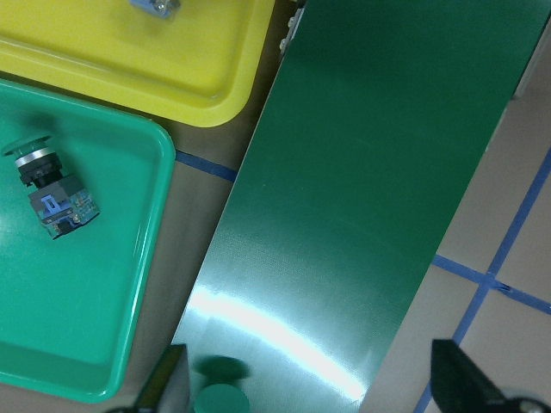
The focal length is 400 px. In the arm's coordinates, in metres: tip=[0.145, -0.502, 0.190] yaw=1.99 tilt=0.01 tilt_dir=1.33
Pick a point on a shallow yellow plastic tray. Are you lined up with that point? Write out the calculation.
Shallow yellow plastic tray: at (184, 68)
Going straight down, the gripper lands at: (293, 267)
Gap right in the picture ≈ -0.083 m
Gap up in the picture ≈ 0.152 m
Picture right, in the arm's axes = (cos(yaw), sin(yaw)) = (cos(1.99), sin(1.99)) = (-0.407, 0.913)
Picture up, in the arm's axes = (-sin(yaw), cos(yaw)) = (-0.913, -0.407)
Move = gap right × picture right + gap up × picture up = -0.083 × (-0.407, 0.913) + 0.152 × (-0.913, -0.407) = (-0.105, -0.138) m
Goal = tip + move = (0.145, -0.502) + (-0.105, -0.138) = (0.040, -0.640) m
Distance to move = √((-0.105)² + (-0.138)²) = 0.173 m
Lined up (within 0.02 m)? 0.173 ≥ 0.02, so no
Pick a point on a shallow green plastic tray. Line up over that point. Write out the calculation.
Shallow green plastic tray: at (71, 290)
Going straight down, the gripper lands at: (293, 267)
Gap right in the picture ≈ -0.194 m
Gap up in the picture ≈ -0.033 m
Picture right, in the arm's axes = (cos(yaw), sin(yaw)) = (cos(1.99), sin(1.99)) = (-0.407, 0.913)
Picture up, in the arm's axes = (-sin(yaw), cos(yaw)) = (-0.913, -0.407)
Move = gap right × picture right + gap up × picture up = -0.194 × (-0.407, 0.913) + (-0.033) × (-0.913, -0.407) = (0.109, -0.164) m
Goal = tip + move = (0.145, -0.502) + (0.109, -0.164) = (0.254, -0.666) m
Distance to move = √(0.109² + (-0.164)²) = 0.197 m
Already lined up (within 0.02 m)? 0.197 ≥ 0.02, so no
